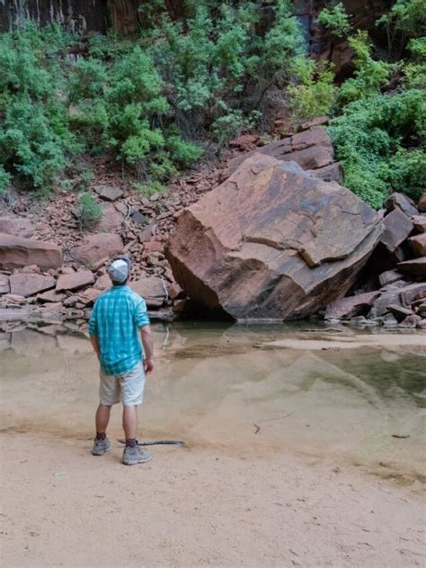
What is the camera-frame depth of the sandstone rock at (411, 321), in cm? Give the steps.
Opposite edges: (399, 322), (419, 324)
Actual size across the view ≈ 35.2 cm
Size in the image = √((419 - 399)² + (324 - 322)²) = 20 px
Focal length ≈ 530 px
Depth = focal length × actual size / size in the image = 530 × 35.2 / 20 = 932.8 cm
